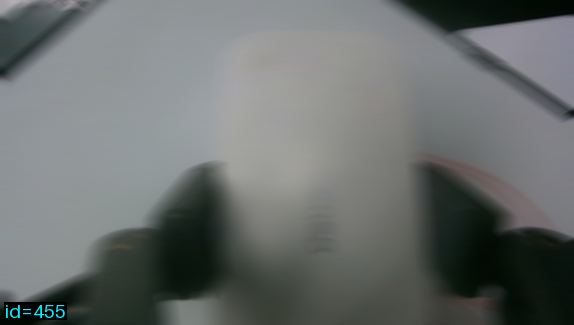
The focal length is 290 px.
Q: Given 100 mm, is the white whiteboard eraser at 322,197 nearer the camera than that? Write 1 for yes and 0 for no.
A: 1
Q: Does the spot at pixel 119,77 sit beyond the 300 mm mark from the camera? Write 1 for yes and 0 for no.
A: 0
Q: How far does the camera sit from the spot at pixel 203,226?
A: 75 mm
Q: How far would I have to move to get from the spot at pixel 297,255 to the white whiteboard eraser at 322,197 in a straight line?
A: 18 mm
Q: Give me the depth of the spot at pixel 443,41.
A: 128 mm
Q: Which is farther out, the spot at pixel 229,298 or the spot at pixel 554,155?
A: The spot at pixel 554,155
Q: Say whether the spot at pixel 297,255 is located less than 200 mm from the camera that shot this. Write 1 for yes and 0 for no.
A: 1
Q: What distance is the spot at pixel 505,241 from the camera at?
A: 69 mm
